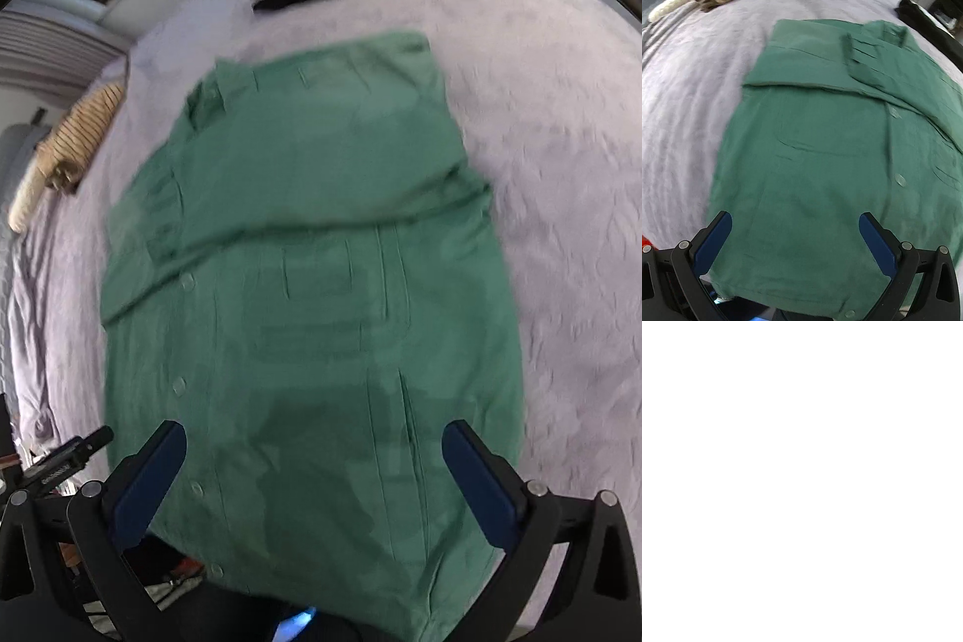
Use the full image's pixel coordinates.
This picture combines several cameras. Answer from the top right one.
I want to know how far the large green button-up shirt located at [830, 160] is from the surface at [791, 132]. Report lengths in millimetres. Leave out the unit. 67
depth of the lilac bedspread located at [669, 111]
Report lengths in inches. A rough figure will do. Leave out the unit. 9
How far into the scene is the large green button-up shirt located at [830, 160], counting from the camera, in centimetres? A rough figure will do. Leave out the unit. 20
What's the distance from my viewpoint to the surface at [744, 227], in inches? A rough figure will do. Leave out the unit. 7
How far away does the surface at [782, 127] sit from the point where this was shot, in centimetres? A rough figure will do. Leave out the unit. 21
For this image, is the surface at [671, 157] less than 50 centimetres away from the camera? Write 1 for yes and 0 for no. 1
